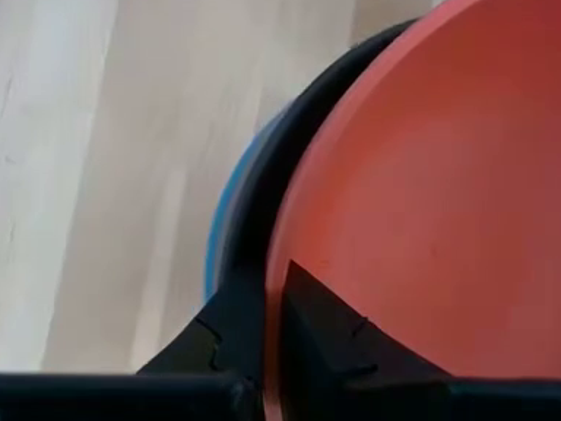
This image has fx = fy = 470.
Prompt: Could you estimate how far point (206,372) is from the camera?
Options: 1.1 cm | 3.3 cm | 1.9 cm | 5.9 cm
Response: 5.9 cm

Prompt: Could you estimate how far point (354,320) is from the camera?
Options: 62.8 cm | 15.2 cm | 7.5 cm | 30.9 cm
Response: 7.5 cm

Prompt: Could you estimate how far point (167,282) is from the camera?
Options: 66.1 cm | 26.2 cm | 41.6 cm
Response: 26.2 cm

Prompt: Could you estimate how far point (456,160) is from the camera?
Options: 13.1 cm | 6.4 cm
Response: 13.1 cm

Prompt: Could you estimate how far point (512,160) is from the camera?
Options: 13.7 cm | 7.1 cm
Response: 13.7 cm

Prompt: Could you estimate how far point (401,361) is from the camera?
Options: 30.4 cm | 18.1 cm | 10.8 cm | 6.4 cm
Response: 6.4 cm

